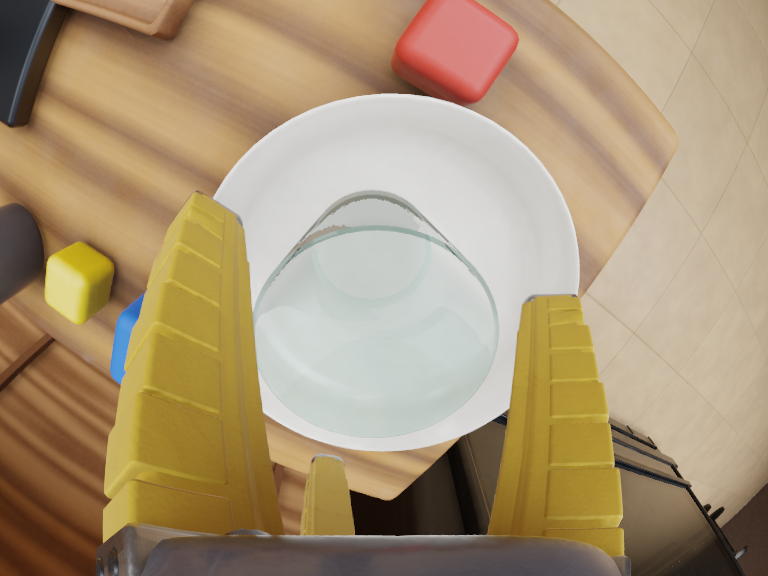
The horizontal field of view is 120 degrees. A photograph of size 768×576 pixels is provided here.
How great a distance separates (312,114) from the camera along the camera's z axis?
5.14 inches

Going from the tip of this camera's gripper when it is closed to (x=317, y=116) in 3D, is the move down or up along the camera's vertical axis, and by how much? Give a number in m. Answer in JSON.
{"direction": "up", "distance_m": 0.091}

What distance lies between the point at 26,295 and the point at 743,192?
2.042 meters

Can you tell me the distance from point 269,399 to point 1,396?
0.548 meters

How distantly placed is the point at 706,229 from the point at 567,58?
148.1cm

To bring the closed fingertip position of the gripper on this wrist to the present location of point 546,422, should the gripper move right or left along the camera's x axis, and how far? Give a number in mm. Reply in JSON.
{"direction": "right", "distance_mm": 44}

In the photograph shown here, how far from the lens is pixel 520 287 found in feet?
0.654

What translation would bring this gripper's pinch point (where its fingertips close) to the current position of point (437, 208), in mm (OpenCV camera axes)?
(36, -65, 56)

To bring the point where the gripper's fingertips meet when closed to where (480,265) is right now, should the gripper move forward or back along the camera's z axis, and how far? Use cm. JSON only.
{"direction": "forward", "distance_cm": 6.9}

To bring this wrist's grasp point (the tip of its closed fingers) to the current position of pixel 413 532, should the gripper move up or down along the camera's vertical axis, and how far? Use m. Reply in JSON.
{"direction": "down", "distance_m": 0.355}

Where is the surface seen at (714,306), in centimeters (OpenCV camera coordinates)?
(152.4, 8.5, 120.0)

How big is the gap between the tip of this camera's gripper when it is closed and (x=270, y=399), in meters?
0.092

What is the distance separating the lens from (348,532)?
0.324 ft

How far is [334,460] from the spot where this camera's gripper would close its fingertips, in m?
0.058

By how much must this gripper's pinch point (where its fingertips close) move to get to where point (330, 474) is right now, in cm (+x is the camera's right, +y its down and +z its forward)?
(-1.4, 5.4, 0.2)

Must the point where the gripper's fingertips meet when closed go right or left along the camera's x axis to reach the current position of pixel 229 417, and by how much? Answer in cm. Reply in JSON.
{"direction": "left", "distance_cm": 1.8}

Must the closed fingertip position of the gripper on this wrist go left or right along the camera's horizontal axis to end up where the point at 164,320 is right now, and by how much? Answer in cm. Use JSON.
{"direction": "left", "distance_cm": 3.0}

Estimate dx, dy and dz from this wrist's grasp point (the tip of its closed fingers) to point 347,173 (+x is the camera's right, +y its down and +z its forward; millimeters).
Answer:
(-11, -80, 43)

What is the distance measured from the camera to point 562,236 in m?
0.161

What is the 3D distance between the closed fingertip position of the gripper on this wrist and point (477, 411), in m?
0.108
